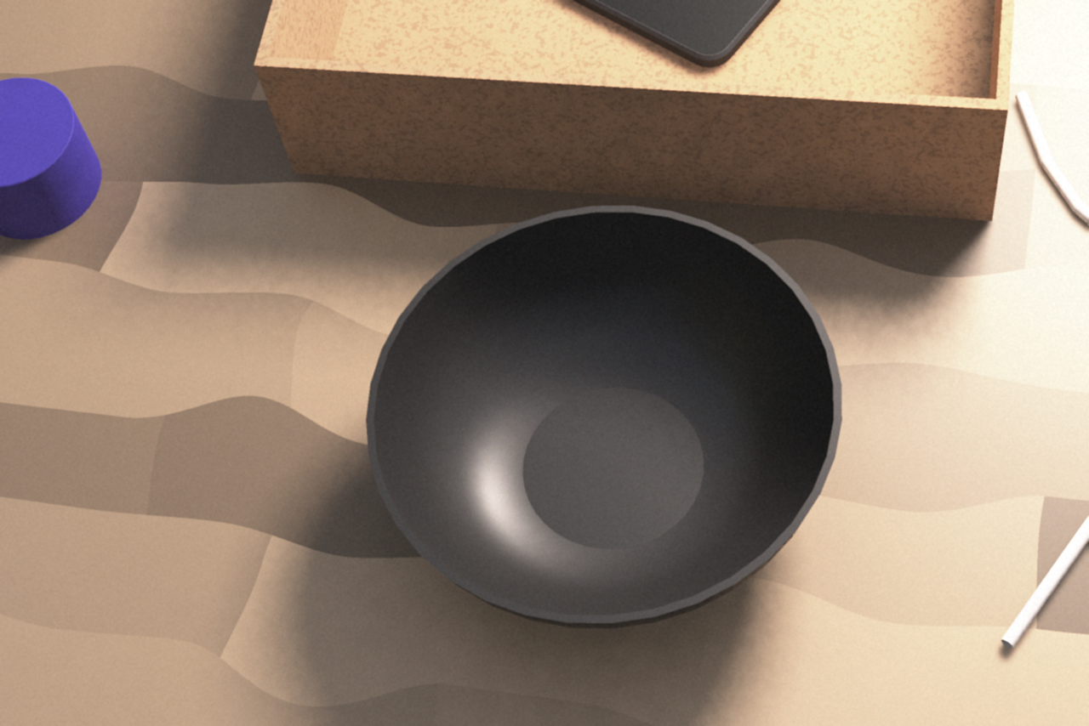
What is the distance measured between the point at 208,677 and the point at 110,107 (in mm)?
286

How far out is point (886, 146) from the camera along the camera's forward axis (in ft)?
2.60

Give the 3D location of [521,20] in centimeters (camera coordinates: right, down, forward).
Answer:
(-1.0, -15.4, 90.4)

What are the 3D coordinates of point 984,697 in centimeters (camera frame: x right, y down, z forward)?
(15.9, 12.1, 72.4)

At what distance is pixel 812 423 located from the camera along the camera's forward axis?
74.9cm

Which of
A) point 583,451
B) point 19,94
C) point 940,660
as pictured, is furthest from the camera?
point 19,94

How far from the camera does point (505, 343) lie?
31.51 inches

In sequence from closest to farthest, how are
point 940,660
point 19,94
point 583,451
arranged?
point 940,660, point 583,451, point 19,94

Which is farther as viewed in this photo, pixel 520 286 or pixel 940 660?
pixel 520 286

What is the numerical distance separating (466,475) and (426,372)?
0.141 ft

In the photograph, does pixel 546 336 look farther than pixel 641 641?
Yes

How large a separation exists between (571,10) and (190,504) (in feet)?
0.93

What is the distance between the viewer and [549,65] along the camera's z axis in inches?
35.01

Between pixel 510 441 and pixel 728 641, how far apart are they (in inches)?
4.70

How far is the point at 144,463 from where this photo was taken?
2.665 feet

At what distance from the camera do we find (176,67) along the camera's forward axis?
3.006 feet

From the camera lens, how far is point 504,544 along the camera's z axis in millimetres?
765

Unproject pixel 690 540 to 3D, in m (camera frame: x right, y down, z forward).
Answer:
(0.056, 0.067, 0.762)

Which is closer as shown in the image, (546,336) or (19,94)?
(546,336)

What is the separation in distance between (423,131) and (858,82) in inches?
7.48

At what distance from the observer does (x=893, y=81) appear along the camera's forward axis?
2.834 ft

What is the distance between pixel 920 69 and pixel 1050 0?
69 mm

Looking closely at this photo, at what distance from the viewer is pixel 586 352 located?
0.81m
